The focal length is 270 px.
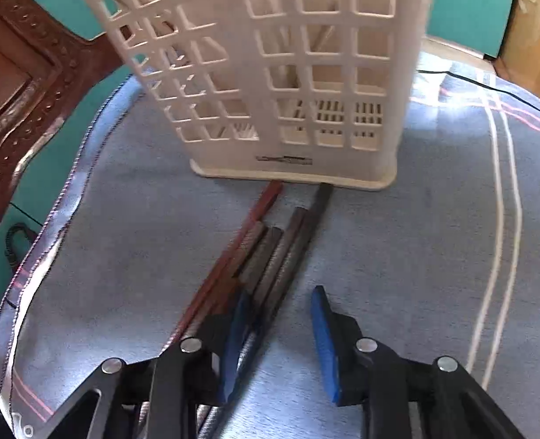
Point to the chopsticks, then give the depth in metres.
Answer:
(267, 258), 0.141 metres

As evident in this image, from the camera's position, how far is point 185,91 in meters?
0.12

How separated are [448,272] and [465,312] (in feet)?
0.08

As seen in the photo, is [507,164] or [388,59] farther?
[507,164]

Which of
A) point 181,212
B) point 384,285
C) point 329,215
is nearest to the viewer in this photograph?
point 384,285

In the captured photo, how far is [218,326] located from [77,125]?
244 mm

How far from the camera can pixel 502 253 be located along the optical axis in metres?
0.11

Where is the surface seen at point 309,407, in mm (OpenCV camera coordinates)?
(17, 87, 103)

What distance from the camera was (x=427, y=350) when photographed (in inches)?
4.03

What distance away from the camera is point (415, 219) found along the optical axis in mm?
135

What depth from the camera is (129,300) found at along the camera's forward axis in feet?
0.47

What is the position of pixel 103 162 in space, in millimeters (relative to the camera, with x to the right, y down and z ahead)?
(-140, -49, 194)

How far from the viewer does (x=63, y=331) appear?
0.14 meters

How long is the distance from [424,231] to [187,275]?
5.27 inches

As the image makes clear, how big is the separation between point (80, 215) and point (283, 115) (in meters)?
0.17

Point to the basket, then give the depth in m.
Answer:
[284,73], 0.102 m

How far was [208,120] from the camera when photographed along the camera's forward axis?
13.6cm

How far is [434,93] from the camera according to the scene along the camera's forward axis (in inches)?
6.69

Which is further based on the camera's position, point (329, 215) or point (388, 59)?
point (329, 215)
